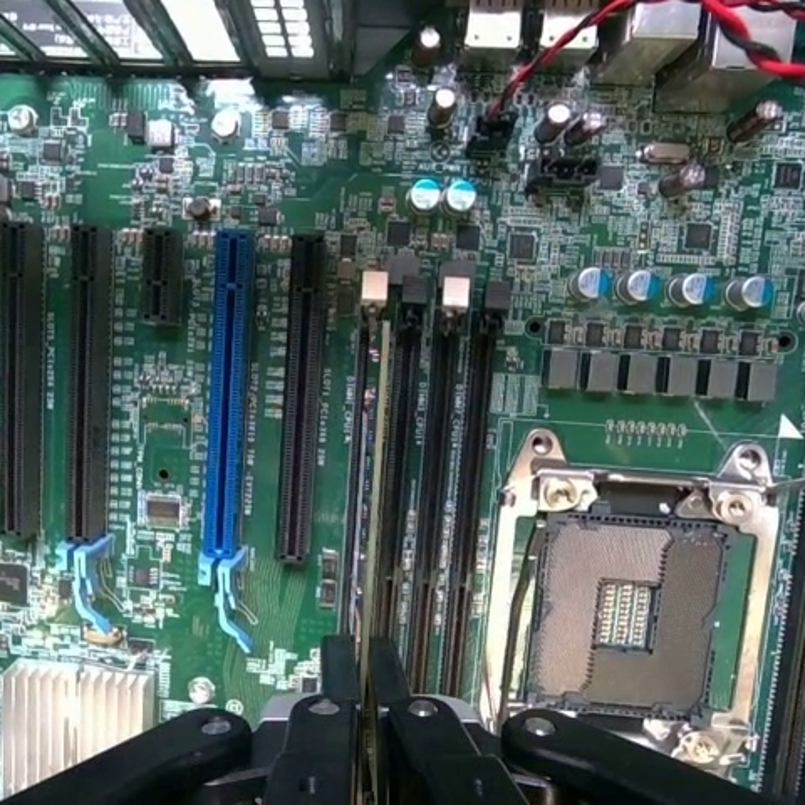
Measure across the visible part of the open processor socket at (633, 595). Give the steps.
Real size ~ 7.7 cm
Edge pixels: (492, 578), (765, 611)
Size in pixels = sqrt((765 - 492)**2 + (611 - 578)**2) = 275 px
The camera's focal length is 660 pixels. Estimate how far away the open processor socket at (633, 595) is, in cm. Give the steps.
Depth = focal length * real size / size in pixels = 660 * 7.7 / 275 = 18.5 cm
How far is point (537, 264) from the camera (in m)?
0.180
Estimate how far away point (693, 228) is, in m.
0.175
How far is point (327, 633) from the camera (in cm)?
19.6
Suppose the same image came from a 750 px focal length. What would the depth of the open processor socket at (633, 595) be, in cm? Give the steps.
Depth = focal length * real size / size in pixels = 750 * 7.7 / 275 = 21.0 cm
